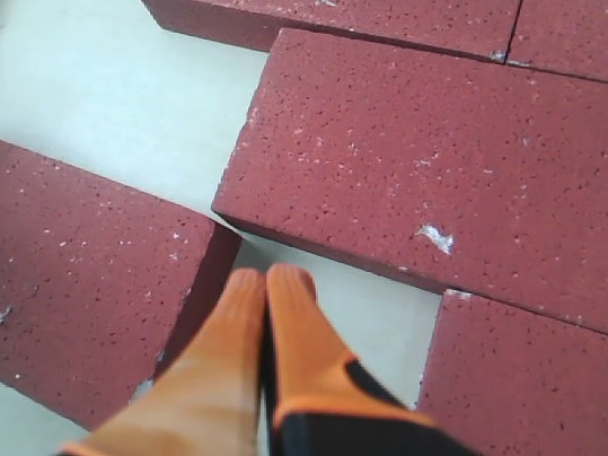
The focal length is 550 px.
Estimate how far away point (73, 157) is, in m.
0.39
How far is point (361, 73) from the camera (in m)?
0.31
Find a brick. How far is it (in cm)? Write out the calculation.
Location: (108, 274)
Edge pixels: (2, 380), (79, 169)
Apparent size = sqrt((79 - 2)^2 + (380 - 169)^2) = 225 px
Real size: about 11.7 cm
Distance = focal length * real size / apparent size = 550 * 11.7 / 225 = 28.6 cm
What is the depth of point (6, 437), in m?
0.33
